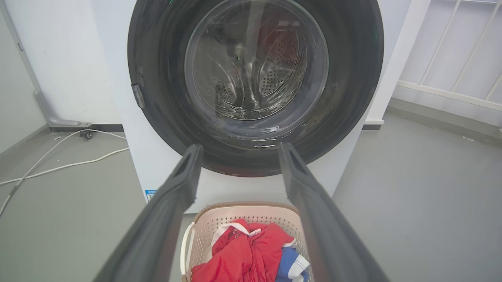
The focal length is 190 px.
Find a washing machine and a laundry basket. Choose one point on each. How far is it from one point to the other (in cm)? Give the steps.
Washing machine: pixel (244, 75), depth ≈ 45.5 cm
Laundry basket: pixel (257, 212), depth ≈ 54.3 cm
Offset across the image ≈ 36.0 cm
Depth offset = 54.3 - 45.5 = 8.8 cm
Straight-line distance = sqrt(offset across the image^2 + depth offset^2) = sqrt(36.0^2 + 8.8^2) = 37.1 cm
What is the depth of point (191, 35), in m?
0.367
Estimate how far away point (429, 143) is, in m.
1.145
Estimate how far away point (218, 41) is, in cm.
39.6
